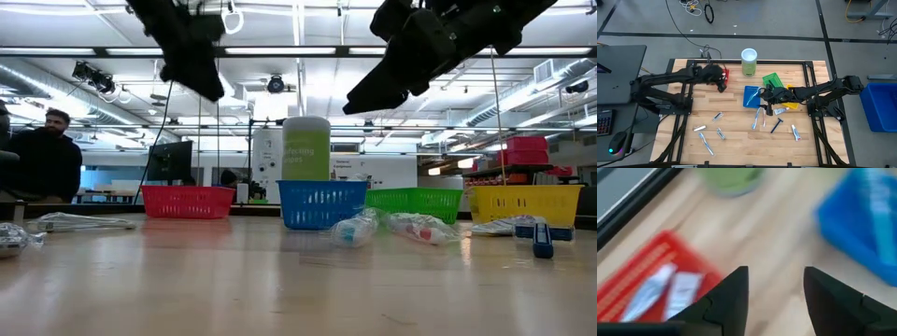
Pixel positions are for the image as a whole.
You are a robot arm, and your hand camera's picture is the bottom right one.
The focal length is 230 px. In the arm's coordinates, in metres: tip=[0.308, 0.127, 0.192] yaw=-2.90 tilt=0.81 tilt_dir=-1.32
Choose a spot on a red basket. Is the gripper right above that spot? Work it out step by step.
Red basket: pixel (603, 304)
Spot straight below the gripper: (765, 325)
Offset right in the image ≈ -0.186 m
Offset up in the image ≈ 0.017 m
Image right, in the arm's axes = (cos(yaw), sin(yaw)) = (cos(-2.90), sin(-2.90)) = (-0.971, -0.239)
Image up, in the arm's axes = (-sin(yaw), cos(yaw)) = (0.239, -0.971)
Move = offset right × image right + offset up × image up = -0.186 × (-0.971, -0.239) + 0.017 × (0.239, -0.971) = (0.185, 0.028) m
Target = tip + move = (0.308, 0.127) + (0.185, 0.028) = (0.493, 0.155) m
Length of the move = √(0.185² + 0.028²) = 0.187 m
Lined up (within 0.02 m)? 0.187 ≥ 0.02, so no
